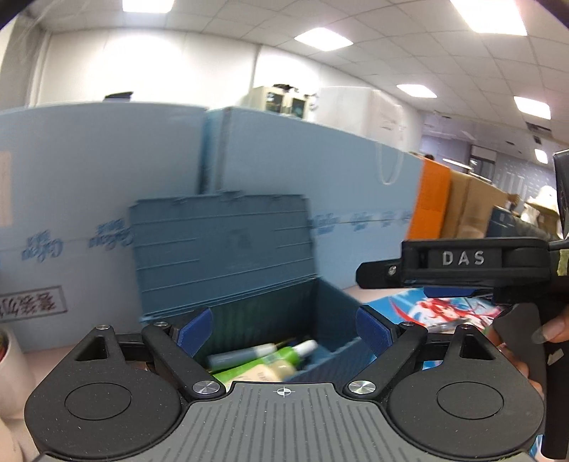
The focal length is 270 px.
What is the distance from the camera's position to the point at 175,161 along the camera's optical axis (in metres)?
0.25

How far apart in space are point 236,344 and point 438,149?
22.511ft

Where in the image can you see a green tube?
(282, 354)

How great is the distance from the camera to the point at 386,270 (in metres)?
0.15

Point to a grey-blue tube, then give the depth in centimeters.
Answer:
[238, 355], 25.7 centimeters

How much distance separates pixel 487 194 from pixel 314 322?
743 millimetres

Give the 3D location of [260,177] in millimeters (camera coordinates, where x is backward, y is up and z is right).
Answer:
(-291, 76, -28)

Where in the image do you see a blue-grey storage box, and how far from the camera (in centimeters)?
(334,320), 30.4 centimeters

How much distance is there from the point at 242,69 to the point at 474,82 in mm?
3441

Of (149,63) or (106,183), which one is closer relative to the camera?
(106,183)

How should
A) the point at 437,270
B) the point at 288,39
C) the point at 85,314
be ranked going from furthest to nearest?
the point at 288,39
the point at 85,314
the point at 437,270

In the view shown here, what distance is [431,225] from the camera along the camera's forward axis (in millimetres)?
659

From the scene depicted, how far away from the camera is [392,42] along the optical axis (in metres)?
2.40

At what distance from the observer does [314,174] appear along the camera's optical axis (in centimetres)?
33.7

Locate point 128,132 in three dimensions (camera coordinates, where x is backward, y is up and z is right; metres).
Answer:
(-0.206, 0.108, -0.151)

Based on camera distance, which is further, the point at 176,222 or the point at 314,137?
the point at 314,137

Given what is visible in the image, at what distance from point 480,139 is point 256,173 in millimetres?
6626

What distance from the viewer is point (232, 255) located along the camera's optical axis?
25.1 centimetres

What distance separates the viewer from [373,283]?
0.530 feet

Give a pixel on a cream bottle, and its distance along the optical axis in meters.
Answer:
(267, 373), 0.215 meters

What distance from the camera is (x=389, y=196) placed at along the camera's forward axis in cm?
46.3
